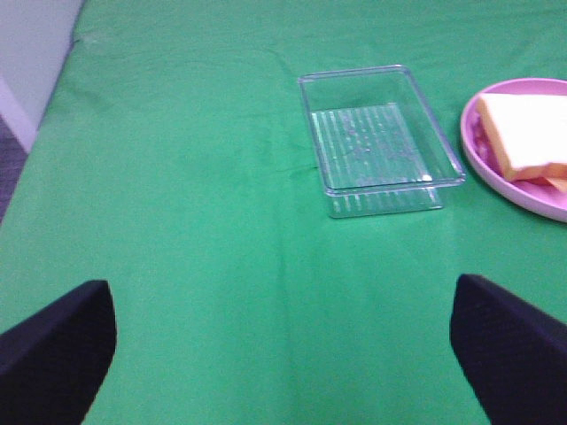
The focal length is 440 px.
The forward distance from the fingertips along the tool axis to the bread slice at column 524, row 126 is 360 mm.
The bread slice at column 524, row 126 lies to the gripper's right.
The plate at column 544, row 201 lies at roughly 416 mm from the camera.
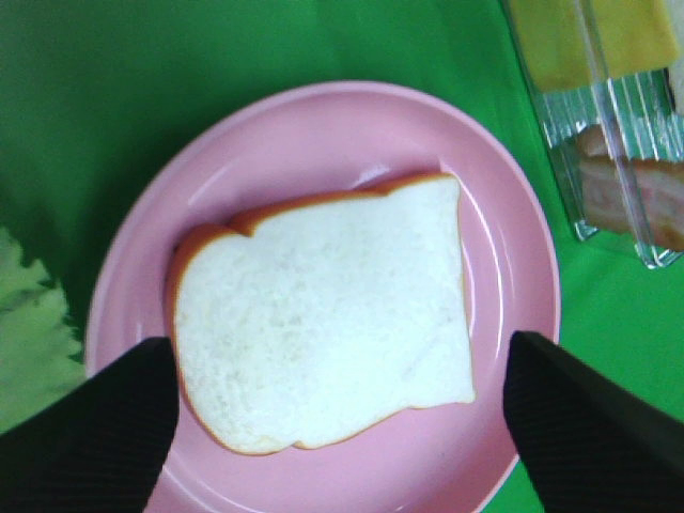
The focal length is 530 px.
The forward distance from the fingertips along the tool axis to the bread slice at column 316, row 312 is 82 mm.
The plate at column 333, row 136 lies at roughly 217 mm from the camera.
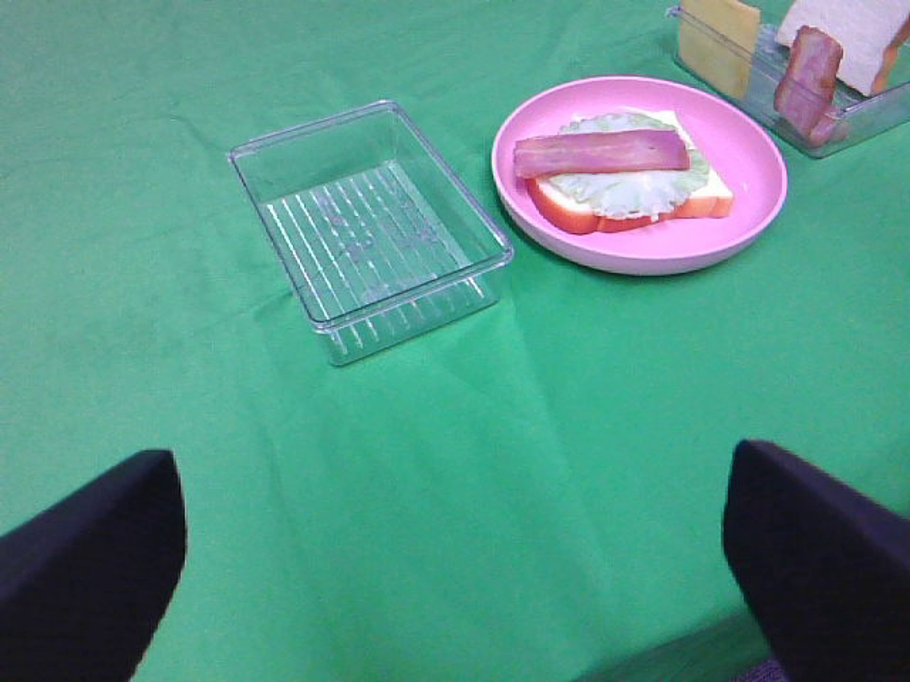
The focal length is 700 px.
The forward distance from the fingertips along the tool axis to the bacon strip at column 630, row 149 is 422 mm.
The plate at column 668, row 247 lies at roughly 494 mm from the camera.
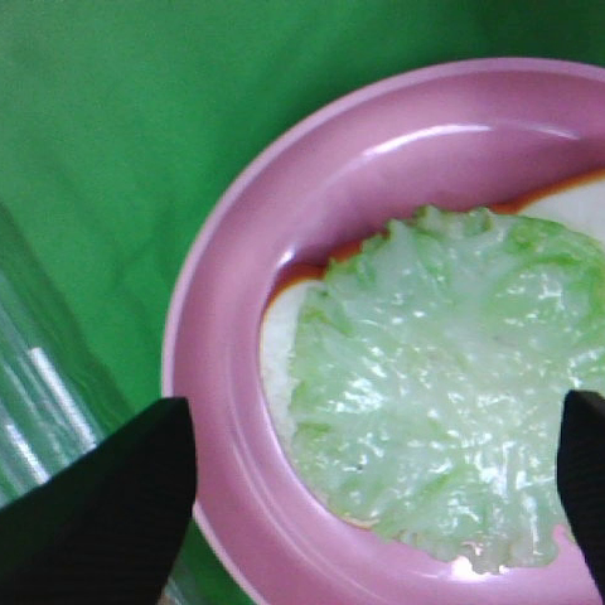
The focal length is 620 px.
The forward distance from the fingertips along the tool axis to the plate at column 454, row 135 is 89 mm.
